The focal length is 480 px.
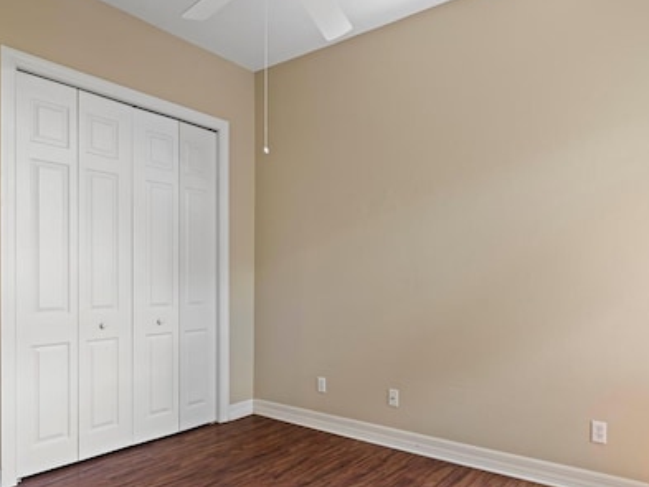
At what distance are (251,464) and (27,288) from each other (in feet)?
5.81

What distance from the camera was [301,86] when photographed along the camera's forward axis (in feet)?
13.6

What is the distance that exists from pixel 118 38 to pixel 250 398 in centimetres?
299

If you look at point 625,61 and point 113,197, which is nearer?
point 625,61

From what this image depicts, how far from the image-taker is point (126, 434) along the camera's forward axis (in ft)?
11.0

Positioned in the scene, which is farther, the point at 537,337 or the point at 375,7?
the point at 375,7

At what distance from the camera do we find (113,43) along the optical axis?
134 inches

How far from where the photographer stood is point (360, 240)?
3678mm

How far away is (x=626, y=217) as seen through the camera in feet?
8.55

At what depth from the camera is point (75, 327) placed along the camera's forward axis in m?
3.12

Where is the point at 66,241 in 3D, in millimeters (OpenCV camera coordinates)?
(-1648, -1, 3113)

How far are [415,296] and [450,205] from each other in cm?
67

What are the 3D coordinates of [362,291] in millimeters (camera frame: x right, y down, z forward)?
(290, 374, 3643)

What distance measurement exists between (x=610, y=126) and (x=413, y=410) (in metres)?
2.14

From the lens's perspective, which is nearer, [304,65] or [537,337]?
[537,337]

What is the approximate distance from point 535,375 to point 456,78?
1.99 m

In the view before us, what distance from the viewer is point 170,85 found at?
3.75 m

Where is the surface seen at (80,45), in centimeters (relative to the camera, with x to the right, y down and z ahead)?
(-157, -126, 323)

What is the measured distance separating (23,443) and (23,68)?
7.31 ft

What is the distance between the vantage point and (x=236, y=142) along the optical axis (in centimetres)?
427

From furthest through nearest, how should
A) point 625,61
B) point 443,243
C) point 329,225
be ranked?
point 329,225 → point 443,243 → point 625,61

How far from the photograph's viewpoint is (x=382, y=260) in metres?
3.55

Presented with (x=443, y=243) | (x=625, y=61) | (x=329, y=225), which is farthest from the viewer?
(x=329, y=225)
